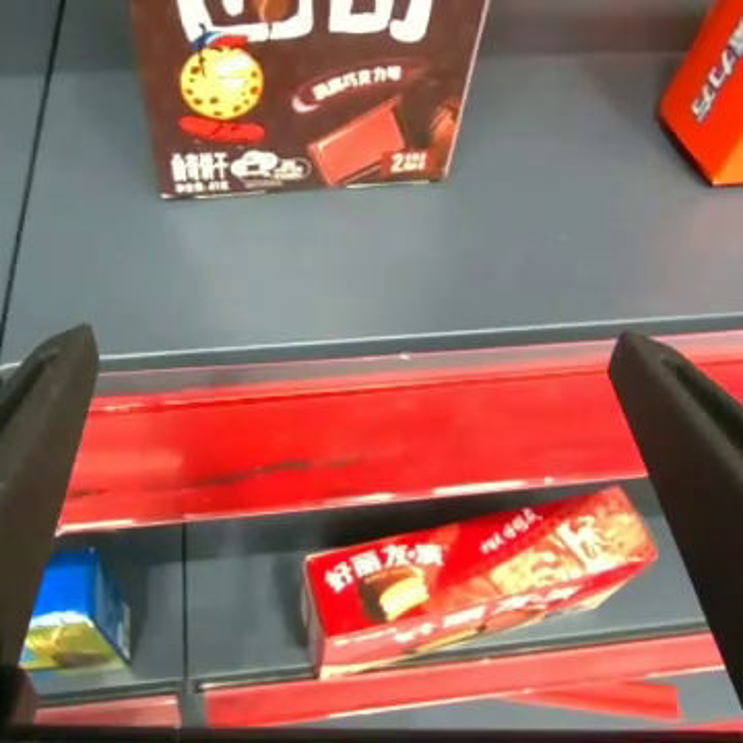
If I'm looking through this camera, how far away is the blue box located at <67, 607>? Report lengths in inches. 16.9 inches
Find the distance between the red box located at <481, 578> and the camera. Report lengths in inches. 17.9 inches
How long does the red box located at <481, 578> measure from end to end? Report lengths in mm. 239 millimeters
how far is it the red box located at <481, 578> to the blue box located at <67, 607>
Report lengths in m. 0.272 meters
